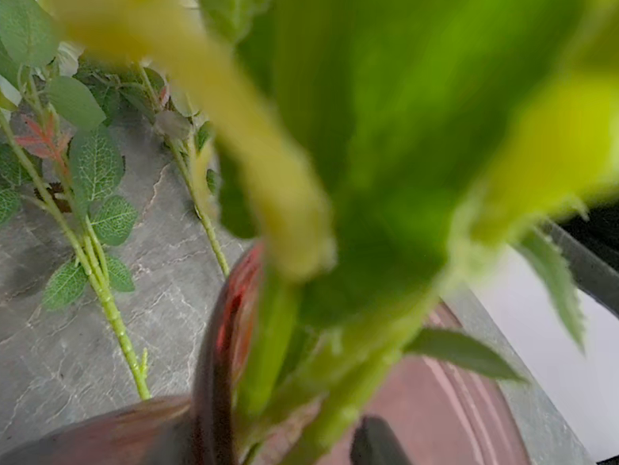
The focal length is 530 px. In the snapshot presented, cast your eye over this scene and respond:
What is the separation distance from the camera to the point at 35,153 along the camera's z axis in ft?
0.983

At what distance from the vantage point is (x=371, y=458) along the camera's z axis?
0.300 feet

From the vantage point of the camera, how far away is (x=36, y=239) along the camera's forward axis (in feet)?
1.030

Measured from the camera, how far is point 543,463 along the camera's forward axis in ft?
1.992

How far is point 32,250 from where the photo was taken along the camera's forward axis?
31.0cm

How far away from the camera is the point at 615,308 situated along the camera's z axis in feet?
0.556

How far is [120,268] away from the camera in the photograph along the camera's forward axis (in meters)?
0.333

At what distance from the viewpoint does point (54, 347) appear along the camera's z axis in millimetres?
295

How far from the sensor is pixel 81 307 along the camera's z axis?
1.041ft

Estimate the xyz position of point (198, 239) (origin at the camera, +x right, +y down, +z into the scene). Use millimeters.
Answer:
(-87, 3, 411)
